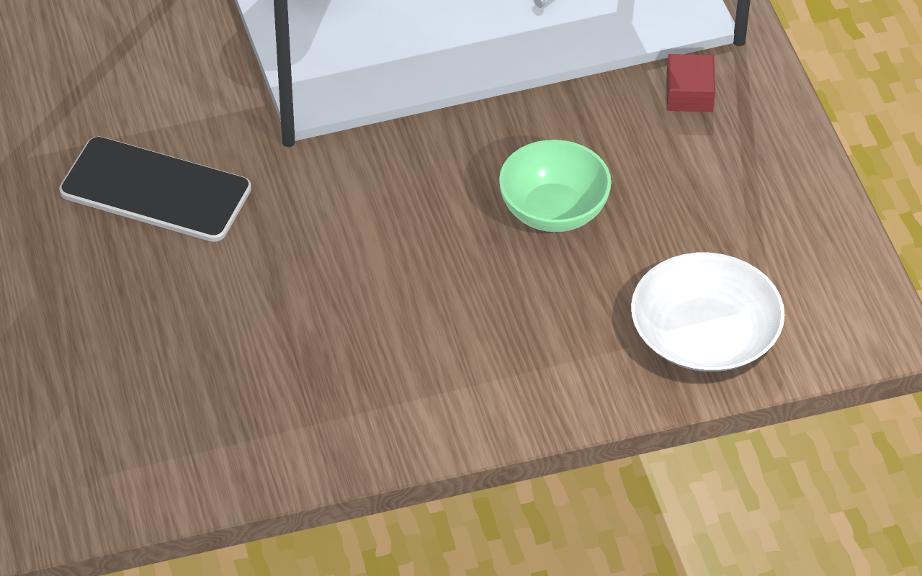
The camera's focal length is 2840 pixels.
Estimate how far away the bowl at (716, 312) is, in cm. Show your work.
True size ≈ 12.9 cm
Opposite edges: (632, 312), (784, 312)
Size in the image = 784 − 632 = 152 px
Distance from the camera = focal length × true size / size in the image = 2840 × 12.9 / 152 = 241.0 cm
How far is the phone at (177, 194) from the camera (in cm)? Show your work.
True size ≈ 15.9 cm
Opposite edges: (73, 164), (237, 212)
Size in the image = √((237 − 73)² + (212 − 164)²) = 171 px
Distance from the camera = focal length × true size / size in the image = 2840 × 15.9 / 171 = 264.1 cm
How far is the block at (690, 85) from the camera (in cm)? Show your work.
True size ≈ 5.3 cm
Opposite edges: (690, 55), (690, 111)
Size in the image = 111 − 55 = 56 px
Distance from the camera = focal length × true size / size in the image = 2840 × 5.3 / 56 = 268.8 cm
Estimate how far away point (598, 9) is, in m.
2.67
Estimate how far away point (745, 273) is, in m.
2.44
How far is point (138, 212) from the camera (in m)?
2.50
